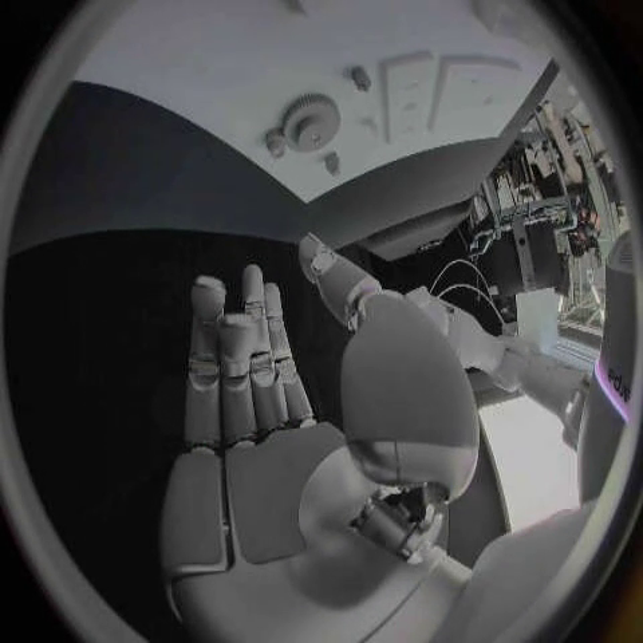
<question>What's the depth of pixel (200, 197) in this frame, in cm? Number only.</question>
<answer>19.9</answer>
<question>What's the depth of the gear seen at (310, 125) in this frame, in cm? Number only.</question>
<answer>14.1</answer>
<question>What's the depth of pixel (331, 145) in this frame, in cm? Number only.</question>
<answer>19.3</answer>
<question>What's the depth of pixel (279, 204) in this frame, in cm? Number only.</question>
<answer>30.5</answer>
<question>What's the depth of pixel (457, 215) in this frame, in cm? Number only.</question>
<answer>72.3</answer>
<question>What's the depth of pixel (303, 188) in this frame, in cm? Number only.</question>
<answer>27.4</answer>
